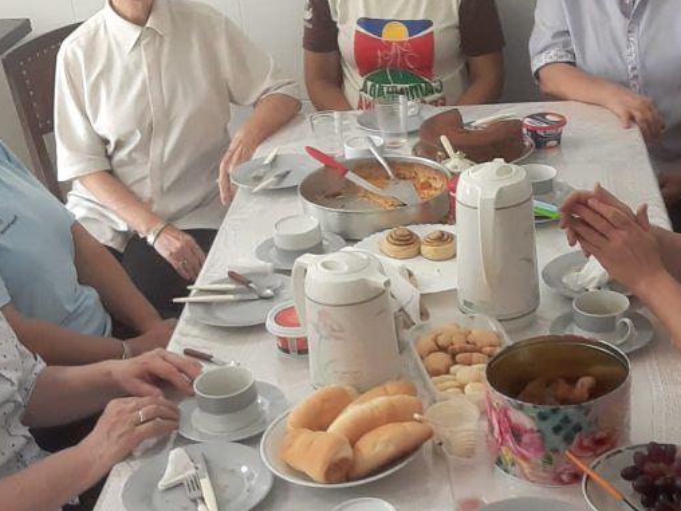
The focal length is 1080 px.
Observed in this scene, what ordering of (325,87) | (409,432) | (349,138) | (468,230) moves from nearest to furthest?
(409,432), (468,230), (349,138), (325,87)

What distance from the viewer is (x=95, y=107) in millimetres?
2685

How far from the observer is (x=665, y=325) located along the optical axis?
147cm

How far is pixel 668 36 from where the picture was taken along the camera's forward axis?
275 centimetres

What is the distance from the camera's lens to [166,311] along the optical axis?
2560 mm

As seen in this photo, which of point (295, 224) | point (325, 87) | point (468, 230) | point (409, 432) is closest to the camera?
point (409, 432)

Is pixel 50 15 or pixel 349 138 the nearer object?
pixel 349 138

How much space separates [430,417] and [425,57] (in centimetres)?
187

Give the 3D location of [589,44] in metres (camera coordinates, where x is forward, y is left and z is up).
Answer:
(2.83, -0.67, 0.57)

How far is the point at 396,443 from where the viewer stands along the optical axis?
4.13 feet

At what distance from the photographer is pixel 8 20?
11.3 feet

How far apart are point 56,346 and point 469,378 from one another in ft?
2.76

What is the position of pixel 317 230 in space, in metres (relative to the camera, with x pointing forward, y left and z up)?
(1.88, 0.04, 0.04)

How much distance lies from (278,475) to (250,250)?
713 millimetres

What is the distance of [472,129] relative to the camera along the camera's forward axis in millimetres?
2260

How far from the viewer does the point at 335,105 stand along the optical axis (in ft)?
10.2

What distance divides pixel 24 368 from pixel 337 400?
23.0 inches

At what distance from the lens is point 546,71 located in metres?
2.78

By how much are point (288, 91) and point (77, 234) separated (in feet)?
2.32

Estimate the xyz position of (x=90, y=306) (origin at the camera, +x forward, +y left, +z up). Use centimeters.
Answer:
(211, 47, -9)

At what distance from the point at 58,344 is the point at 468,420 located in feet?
2.93

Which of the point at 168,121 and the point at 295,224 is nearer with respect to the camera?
the point at 295,224

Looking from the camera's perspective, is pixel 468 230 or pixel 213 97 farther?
pixel 213 97
